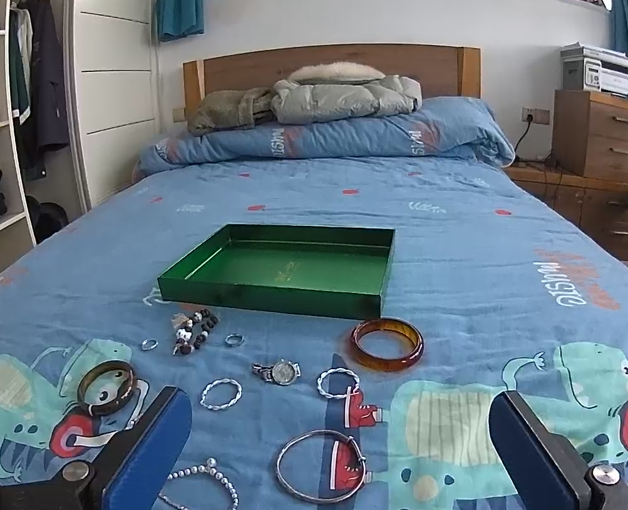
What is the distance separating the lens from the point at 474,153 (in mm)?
1420

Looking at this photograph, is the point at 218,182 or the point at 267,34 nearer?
the point at 218,182

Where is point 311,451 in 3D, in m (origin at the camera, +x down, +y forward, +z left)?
(0.153, 0.275, 0.004)

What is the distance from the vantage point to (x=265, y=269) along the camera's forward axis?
57.1 cm

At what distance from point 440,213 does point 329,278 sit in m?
0.388

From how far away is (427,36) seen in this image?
1.687 meters

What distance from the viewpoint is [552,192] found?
150.9cm

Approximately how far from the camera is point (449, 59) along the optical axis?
1.674 meters

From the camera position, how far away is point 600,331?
359 millimetres

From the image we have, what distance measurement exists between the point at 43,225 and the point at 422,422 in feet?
5.730

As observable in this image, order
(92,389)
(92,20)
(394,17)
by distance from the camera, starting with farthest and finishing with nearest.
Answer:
(394,17)
(92,20)
(92,389)

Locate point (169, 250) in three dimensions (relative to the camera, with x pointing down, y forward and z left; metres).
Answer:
(-0.011, 0.674, 0.264)

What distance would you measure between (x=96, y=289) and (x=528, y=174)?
1682 millimetres

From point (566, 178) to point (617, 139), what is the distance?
0.363m

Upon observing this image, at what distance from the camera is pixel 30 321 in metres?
0.479

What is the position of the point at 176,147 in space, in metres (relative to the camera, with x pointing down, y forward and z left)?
(-0.459, 1.529, 0.585)

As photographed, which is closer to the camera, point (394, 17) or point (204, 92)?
point (394, 17)

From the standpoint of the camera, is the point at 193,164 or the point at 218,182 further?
the point at 193,164

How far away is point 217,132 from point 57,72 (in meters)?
0.802

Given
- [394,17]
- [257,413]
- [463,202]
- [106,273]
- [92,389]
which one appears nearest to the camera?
[257,413]

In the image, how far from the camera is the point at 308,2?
170.9cm

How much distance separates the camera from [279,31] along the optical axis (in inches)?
70.35
